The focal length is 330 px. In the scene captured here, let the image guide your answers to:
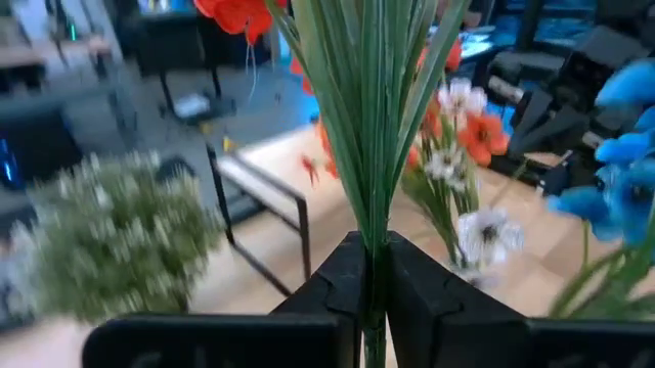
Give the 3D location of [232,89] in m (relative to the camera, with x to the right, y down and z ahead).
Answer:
(-1.069, -1.079, 3.628)

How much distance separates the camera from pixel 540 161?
68.2 cm

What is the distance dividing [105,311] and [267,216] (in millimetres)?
333

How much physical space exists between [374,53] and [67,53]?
9.890 ft

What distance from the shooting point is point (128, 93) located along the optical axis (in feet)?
9.679

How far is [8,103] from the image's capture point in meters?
2.323

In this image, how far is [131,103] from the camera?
2.929m

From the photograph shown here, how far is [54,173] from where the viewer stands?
233.7cm

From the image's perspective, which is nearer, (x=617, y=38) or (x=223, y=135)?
(x=617, y=38)

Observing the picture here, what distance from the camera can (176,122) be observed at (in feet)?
9.604

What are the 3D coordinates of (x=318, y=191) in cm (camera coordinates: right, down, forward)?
(-1.4, 0.5, 40.7)

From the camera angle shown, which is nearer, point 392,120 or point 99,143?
point 392,120

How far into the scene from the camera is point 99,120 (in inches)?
110.55

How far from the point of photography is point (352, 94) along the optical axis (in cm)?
8.4

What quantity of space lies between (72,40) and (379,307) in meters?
3.093

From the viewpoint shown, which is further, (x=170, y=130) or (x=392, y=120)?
(x=170, y=130)

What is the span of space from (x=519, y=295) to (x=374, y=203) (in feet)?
1.481

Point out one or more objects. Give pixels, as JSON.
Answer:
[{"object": "blossoms", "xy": [241, 12]}]
